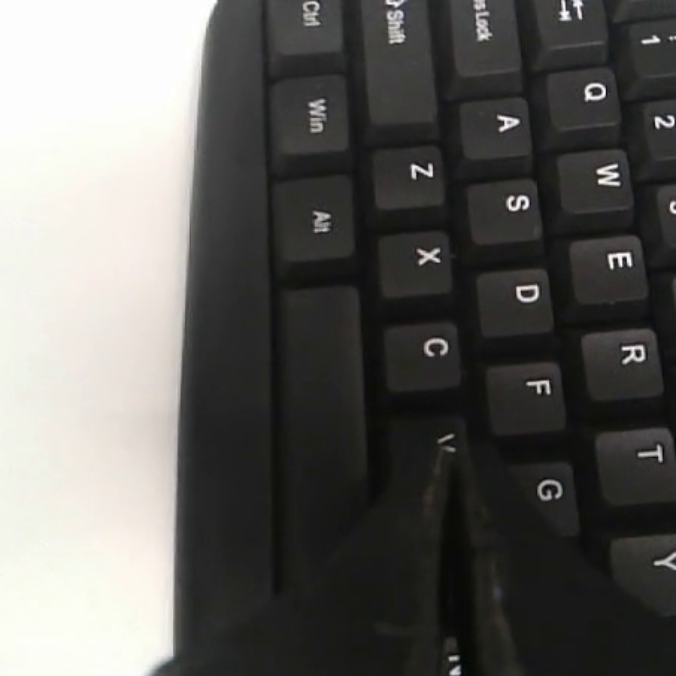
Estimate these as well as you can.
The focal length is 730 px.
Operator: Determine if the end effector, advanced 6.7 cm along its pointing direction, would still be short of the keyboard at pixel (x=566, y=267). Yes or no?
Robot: no
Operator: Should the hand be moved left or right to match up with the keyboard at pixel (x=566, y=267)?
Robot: Right, I think.
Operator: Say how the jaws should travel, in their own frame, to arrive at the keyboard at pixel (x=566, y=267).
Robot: The gripper should go 2.3 cm right, 3.3 cm up and 4.2 cm forward.
